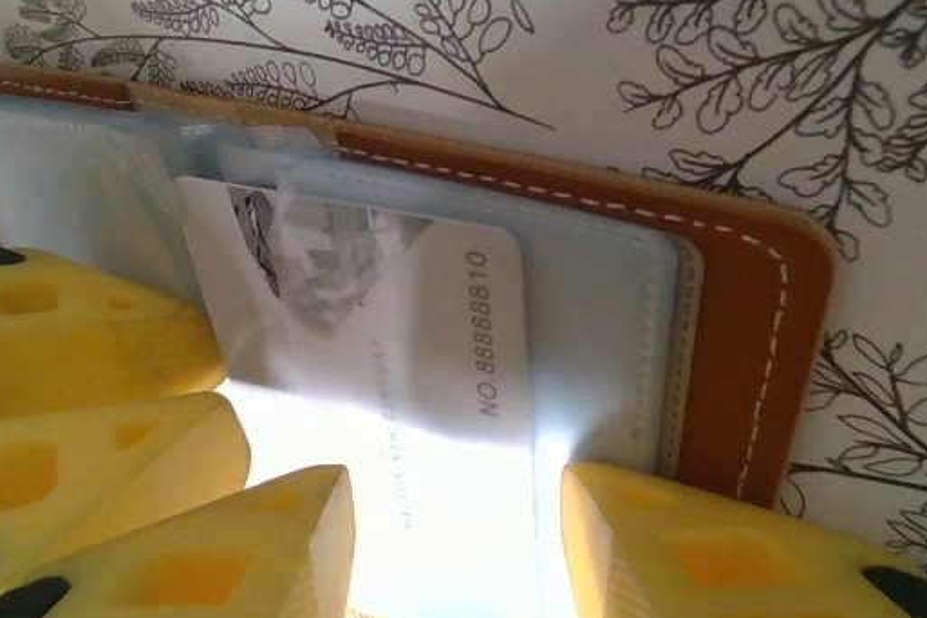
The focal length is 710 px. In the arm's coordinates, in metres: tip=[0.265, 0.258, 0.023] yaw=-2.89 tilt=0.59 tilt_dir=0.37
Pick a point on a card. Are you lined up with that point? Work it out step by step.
Card: at (394, 308)
Spot straight below the gripper: (486, 463)
Offset right in the picture ≈ -0.013 m
Offset up in the picture ≈ 0.023 m
Picture right, in the arm's axes = (cos(yaw), sin(yaw)) = (cos(-2.89), sin(-2.89)) = (-0.969, -0.249)
Picture up, in the arm's axes = (-sin(yaw), cos(yaw)) = (0.249, -0.969)
Move = offset right * picture right + offset up * picture up = -0.013 * (-0.969, -0.249) + 0.023 * (0.249, -0.969) = (0.018, -0.019) m
New position = tip + move = (0.265, 0.258) + (0.018, -0.019) = (0.283, 0.239) m
Distance to move = sqrt(0.018^2 + (-0.019)^2) = 0.026 m
Lined up (within 0.02 m)? 0.026 >= 0.02, so no
